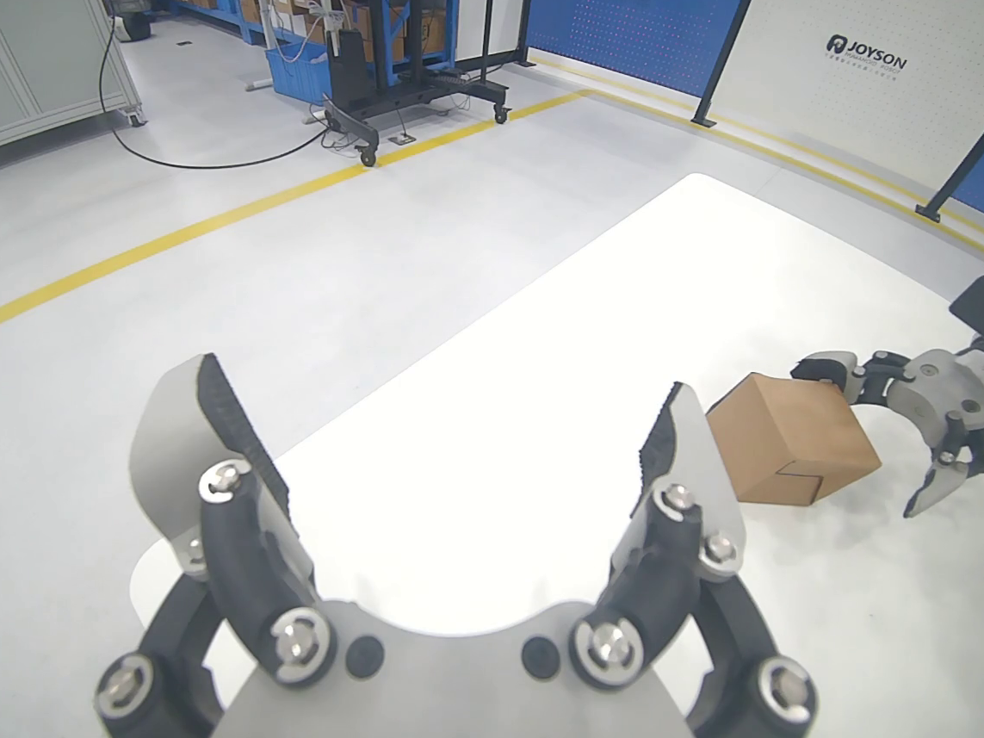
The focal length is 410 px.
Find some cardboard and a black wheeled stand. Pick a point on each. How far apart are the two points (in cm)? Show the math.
Cardboard: pixel (791, 443), depth ~ 29.6 cm
Black wheeled stand: pixel (348, 108), depth ~ 199.2 cm
Gap across the image ~ 155.2 cm
Depth gap = 199.2 - 29.6 = 169.6 cm
Distance = sqrt(gap across the image**2 + depth gap**2) = sqrt(155.2**2 + 169.6**2) = 229.9 cm
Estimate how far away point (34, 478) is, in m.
0.899
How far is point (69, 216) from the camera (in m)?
1.563
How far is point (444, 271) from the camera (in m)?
1.480
